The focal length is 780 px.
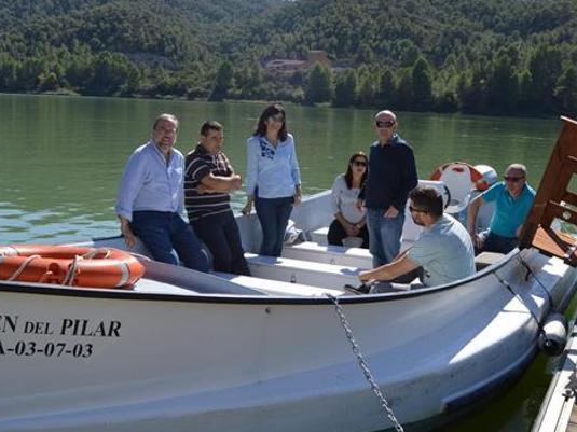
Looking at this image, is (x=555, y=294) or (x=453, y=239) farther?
(x=555, y=294)

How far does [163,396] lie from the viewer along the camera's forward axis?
449cm

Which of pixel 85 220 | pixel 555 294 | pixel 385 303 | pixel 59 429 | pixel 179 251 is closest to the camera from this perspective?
pixel 59 429

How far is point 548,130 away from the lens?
56807 mm

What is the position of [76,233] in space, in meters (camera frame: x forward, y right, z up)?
(12.83, -3.53, -0.29)

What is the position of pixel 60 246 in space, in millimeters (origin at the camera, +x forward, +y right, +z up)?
(4843, -1429, -190)

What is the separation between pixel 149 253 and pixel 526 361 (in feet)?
10.6

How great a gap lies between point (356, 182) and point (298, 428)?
12.4 feet

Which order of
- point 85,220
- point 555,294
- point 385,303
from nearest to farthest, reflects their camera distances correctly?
point 385,303
point 555,294
point 85,220

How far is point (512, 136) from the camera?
47765 millimetres

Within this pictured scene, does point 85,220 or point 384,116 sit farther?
point 85,220

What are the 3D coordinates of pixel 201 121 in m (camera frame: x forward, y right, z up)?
(54.65, -6.15, 6.68)

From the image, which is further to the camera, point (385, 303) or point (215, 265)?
point (215, 265)

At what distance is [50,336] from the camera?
13.6 feet

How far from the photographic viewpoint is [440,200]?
5.29m

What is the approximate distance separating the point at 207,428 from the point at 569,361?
9.22ft

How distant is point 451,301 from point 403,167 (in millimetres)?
1476

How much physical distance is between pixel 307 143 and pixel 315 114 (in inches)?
1669

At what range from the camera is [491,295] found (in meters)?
6.43

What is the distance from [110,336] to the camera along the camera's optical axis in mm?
4274

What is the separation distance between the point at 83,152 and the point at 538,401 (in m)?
21.3

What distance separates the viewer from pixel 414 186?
268 inches

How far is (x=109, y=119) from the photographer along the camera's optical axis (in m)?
50.9
